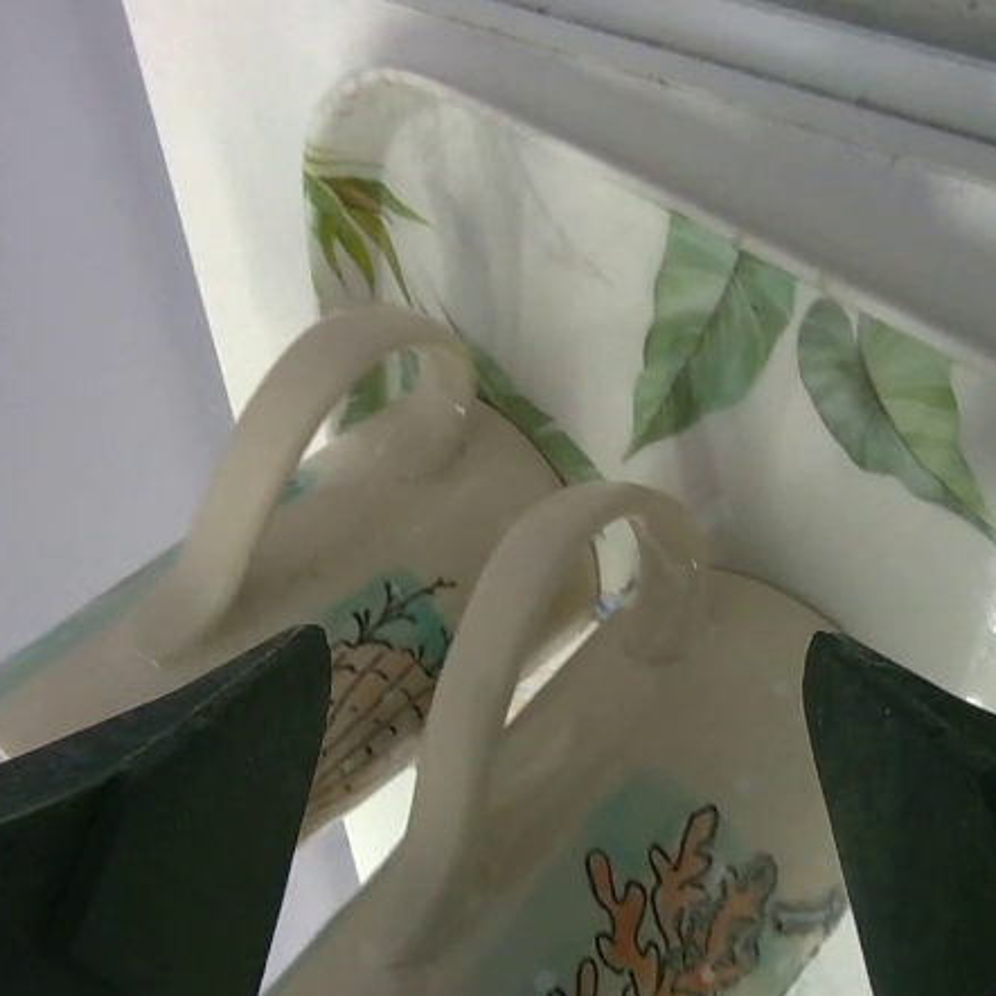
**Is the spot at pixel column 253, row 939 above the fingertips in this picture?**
no

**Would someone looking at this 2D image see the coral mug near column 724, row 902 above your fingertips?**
no

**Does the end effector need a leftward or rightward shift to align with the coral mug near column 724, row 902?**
right

